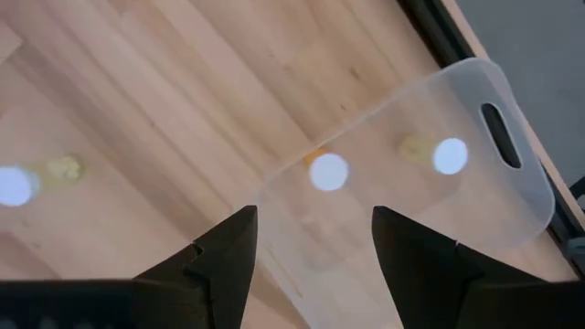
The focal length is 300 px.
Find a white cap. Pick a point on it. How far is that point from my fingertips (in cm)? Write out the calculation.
Where the fingertips would meet: at (320, 215), depth ≈ 10.9 cm
White cap: at (19, 182), depth ≈ 19.2 cm
Forward = object depth − fingertip depth = 19.2 − 10.9 = 8.3 cm
Right of the fingertips ≈ -18.9 cm
Down from the fingertips ≈ -0.7 cm
Distance = √(forward² + right² + down²) = √(8.3² + (-18.9)² + (-0.7)²) = 20.7 cm
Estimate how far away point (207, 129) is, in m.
0.256
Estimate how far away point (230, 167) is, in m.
0.265
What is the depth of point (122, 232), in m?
0.268
